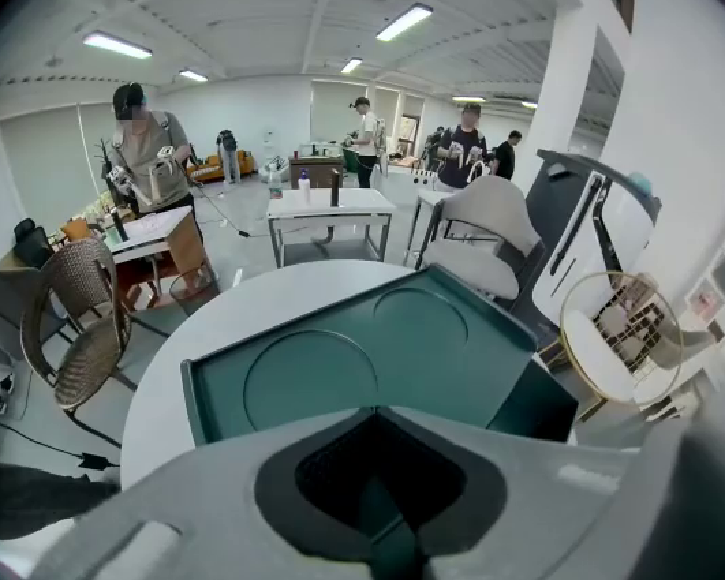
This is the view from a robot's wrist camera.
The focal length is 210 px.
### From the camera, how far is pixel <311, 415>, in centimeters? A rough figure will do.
It's 10 centimeters away.

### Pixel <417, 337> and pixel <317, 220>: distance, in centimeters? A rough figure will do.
Close to 105 centimeters.

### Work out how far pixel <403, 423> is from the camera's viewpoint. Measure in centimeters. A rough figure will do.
About 8 centimeters from the camera.

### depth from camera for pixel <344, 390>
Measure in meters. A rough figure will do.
It's roughly 0.12 meters from the lens.

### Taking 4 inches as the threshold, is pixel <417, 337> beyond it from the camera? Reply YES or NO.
YES.

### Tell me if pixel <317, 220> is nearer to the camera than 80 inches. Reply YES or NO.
YES.

